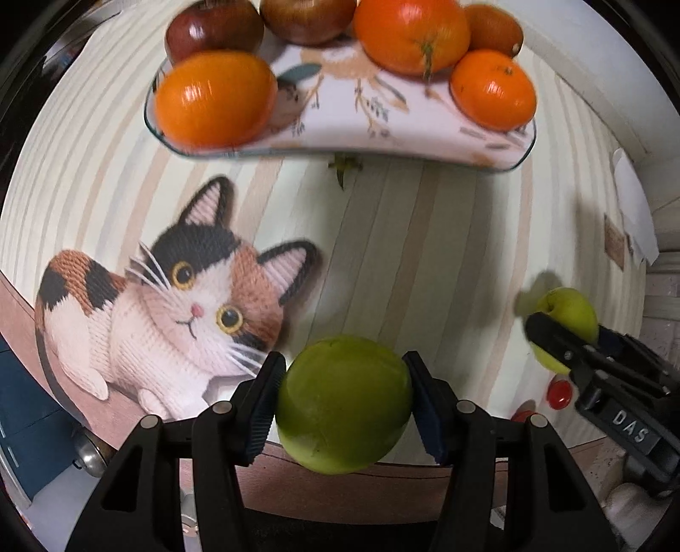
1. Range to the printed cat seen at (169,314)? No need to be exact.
About 5 inches.
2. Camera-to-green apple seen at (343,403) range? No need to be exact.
About 3 inches.
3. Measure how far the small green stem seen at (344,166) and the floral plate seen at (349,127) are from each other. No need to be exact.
About 1 inch.
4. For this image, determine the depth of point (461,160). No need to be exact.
About 5 inches.
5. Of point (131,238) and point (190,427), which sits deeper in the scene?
Point (131,238).
